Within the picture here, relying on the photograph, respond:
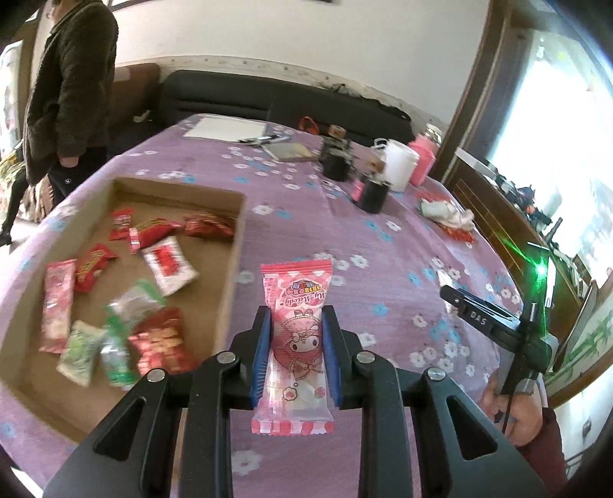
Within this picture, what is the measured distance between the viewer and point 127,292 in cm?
16.5

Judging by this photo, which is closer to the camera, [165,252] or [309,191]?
[165,252]

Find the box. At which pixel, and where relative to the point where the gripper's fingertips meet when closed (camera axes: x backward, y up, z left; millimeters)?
(234, 261), offset (-76, 26, 54)

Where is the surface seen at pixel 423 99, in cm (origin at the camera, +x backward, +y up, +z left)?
(-132.9, 116.4, -98.1)

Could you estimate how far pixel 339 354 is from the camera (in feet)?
0.263

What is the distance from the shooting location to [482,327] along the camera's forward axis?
0.528ft

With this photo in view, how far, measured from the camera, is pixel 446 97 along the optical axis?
1.278 m

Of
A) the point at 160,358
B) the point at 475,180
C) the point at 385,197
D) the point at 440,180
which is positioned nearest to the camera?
the point at 160,358

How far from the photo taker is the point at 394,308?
0.845 feet

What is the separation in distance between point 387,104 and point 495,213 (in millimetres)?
1101

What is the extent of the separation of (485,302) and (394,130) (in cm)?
150.4

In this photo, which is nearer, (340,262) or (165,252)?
(165,252)

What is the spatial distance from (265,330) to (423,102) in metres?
1.983

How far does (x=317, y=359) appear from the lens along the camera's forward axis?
0.105 metres

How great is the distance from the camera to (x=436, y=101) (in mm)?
1316

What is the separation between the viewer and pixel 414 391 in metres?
0.061

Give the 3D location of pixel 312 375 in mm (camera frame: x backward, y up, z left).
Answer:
(-103, -60, -9)

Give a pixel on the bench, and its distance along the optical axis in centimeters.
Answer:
(217, 95), 120.5 centimeters

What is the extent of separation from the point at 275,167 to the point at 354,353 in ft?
1.375
